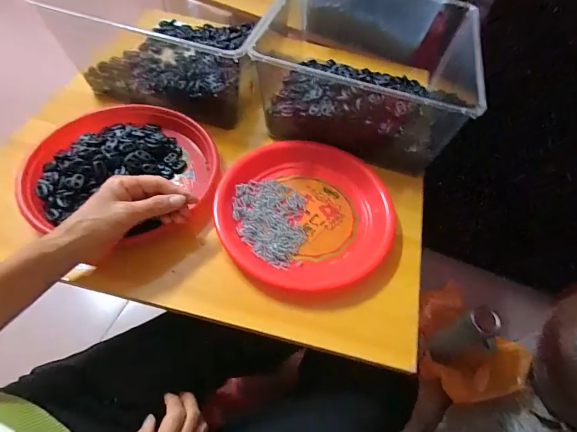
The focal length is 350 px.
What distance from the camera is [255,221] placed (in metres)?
0.45

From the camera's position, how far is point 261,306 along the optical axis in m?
0.40

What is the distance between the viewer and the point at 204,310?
0.39 metres

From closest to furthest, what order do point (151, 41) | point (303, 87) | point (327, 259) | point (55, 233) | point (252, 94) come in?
point (55, 233) < point (327, 259) < point (303, 87) < point (252, 94) < point (151, 41)

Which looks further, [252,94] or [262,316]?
[252,94]

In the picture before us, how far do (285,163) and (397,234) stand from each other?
188 millimetres

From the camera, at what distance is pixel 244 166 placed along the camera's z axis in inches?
19.15

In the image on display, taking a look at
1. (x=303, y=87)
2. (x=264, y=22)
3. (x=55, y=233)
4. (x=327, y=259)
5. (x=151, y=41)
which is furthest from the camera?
(x=151, y=41)

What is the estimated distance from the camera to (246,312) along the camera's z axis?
0.40m

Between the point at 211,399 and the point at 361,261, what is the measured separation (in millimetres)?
283

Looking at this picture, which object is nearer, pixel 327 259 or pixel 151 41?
pixel 327 259

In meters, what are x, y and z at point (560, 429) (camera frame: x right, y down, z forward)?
(0.573, 0.451, 0.709)

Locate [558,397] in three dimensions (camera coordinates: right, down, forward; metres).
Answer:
(0.585, 0.394, 0.729)

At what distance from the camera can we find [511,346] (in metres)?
0.75

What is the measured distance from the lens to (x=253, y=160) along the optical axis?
493 millimetres

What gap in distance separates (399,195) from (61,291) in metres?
0.48

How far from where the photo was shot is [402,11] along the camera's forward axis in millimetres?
660

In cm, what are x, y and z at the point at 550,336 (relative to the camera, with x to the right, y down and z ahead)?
(59.6, 27.4, 76.4)

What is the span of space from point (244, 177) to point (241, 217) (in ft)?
0.21

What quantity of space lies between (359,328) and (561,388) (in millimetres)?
662

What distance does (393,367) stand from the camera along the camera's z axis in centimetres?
37.0

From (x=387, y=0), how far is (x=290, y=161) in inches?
15.90
